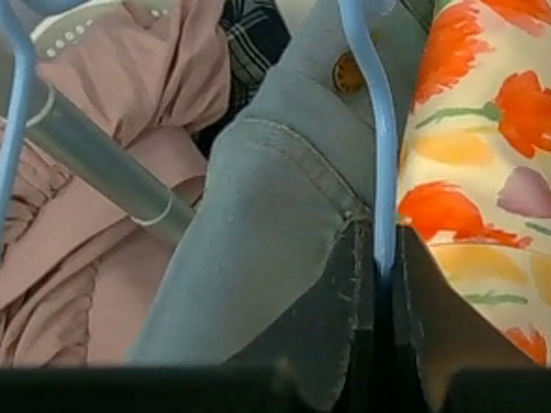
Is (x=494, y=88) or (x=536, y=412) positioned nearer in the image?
(x=536, y=412)

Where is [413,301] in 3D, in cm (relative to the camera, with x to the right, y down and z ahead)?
(1.9, 1.3, 9.9)

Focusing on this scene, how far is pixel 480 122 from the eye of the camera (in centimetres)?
21.2

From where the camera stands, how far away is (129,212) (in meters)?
0.373

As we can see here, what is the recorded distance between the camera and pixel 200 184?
51.2 centimetres

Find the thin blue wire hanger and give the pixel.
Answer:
(350, 8)

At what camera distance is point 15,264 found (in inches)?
18.55

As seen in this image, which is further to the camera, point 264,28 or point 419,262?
point 264,28

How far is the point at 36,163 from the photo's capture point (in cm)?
47.3

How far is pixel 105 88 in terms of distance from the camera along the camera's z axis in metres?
0.488

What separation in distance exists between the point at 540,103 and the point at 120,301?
323 mm

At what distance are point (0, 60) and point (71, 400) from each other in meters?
0.252

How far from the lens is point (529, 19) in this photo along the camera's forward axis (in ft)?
0.746

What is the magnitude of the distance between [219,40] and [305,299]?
0.451 meters

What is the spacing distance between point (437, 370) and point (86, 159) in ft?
0.875

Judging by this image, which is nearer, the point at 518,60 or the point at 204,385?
the point at 204,385

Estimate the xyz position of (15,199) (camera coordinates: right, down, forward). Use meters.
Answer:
(-0.155, -0.006, 0.471)

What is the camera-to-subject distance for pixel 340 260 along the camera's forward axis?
0.121m
